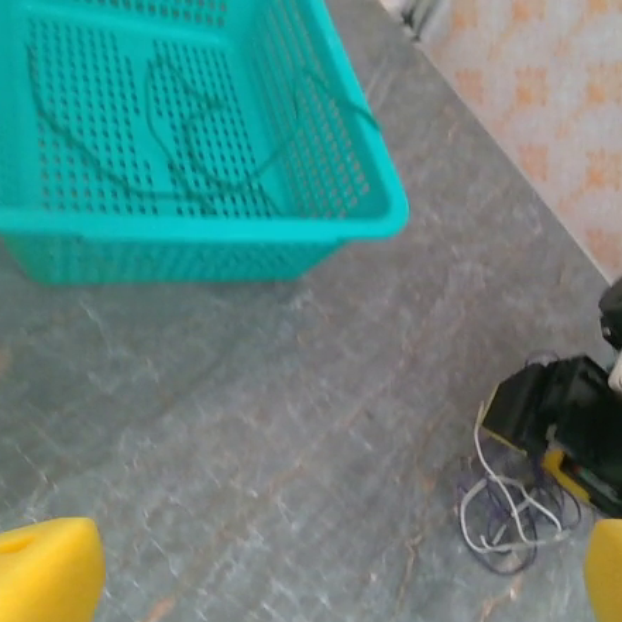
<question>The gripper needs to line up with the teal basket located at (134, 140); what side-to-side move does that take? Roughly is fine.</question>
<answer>The left/right displacement of the teal basket located at (134, 140) relative to the tool tip is 17 cm left.</answer>
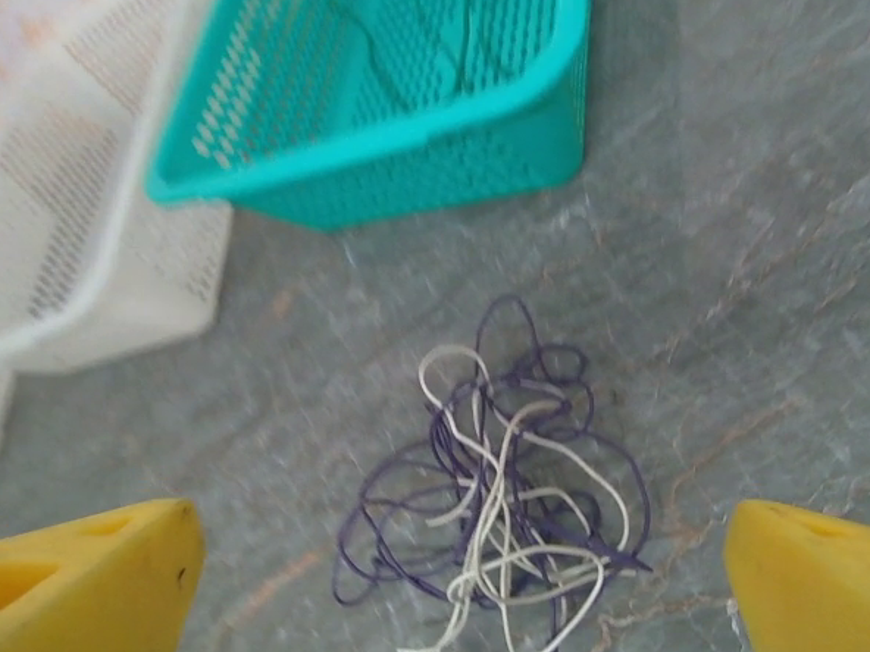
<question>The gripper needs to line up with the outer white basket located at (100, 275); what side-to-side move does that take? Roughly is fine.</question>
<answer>The left/right displacement of the outer white basket located at (100, 275) relative to the tool tip is 20 cm left.</answer>
